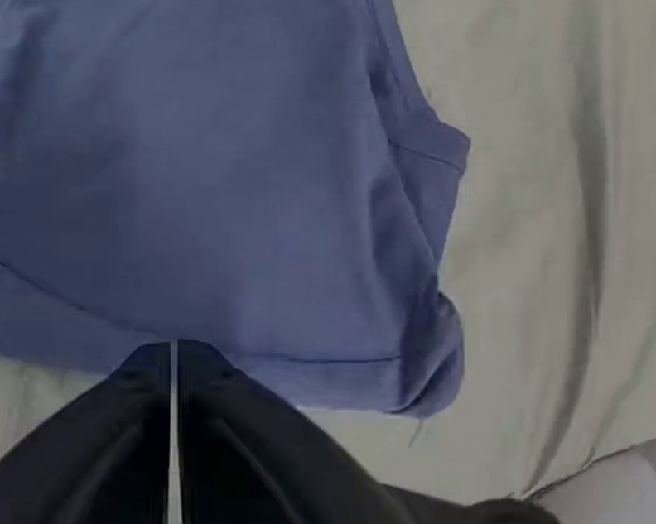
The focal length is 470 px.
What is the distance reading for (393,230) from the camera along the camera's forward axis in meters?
0.178

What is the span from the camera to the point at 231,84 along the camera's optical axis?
0.181 metres

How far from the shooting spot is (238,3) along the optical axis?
7.86 inches

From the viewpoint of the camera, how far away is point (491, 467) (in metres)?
0.180

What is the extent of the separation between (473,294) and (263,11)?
15.8 cm

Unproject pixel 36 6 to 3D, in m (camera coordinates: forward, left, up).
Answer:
(0.181, 0.144, 0.130)

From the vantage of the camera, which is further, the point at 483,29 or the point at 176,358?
the point at 483,29

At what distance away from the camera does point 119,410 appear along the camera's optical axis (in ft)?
0.262

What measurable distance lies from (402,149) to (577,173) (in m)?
0.104

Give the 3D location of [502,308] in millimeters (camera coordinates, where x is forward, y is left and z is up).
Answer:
(196, -74, -21)

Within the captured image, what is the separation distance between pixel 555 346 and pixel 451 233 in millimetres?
70

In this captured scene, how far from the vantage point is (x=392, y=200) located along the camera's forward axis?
0.180 meters

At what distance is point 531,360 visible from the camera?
194 mm

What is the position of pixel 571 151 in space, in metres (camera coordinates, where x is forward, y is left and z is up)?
(0.230, -0.131, 0.049)

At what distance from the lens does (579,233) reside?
0.711ft

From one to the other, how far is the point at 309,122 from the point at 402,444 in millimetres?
129

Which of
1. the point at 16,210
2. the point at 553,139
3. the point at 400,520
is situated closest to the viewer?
the point at 400,520

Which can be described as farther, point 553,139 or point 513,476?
point 553,139

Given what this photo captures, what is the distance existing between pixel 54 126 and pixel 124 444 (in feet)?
0.454

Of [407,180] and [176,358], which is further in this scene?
[407,180]

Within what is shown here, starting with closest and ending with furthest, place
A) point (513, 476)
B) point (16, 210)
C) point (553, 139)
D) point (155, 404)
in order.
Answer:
1. point (155, 404)
2. point (16, 210)
3. point (513, 476)
4. point (553, 139)

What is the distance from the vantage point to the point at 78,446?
2.67 inches

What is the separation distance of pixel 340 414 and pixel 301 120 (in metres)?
0.113
